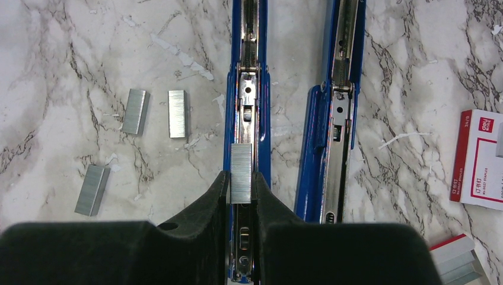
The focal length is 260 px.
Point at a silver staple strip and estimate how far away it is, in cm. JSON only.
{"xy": [239, 148], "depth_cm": 14.7}
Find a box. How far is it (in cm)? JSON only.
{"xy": [477, 179], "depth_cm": 18.0}
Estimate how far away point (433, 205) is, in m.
0.189
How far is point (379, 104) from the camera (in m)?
0.195
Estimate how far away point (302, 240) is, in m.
0.032
